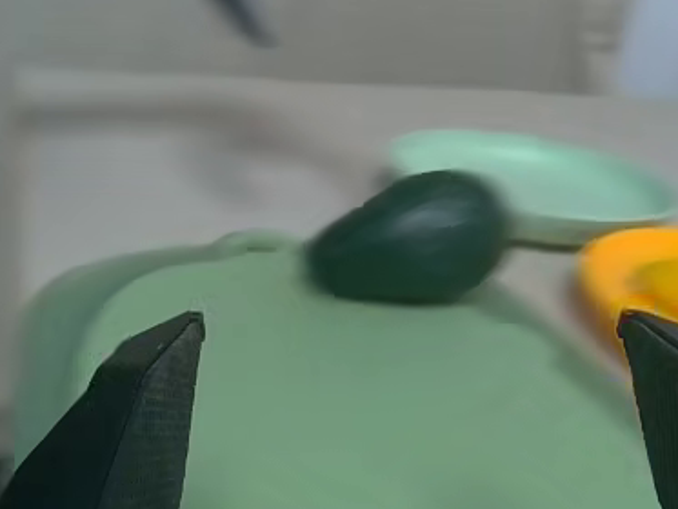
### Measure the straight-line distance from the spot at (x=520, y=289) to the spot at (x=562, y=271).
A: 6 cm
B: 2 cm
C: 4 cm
C

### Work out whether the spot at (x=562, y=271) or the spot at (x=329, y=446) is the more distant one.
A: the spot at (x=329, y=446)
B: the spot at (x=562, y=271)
B

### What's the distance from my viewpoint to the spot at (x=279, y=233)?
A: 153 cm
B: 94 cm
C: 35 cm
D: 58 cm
C

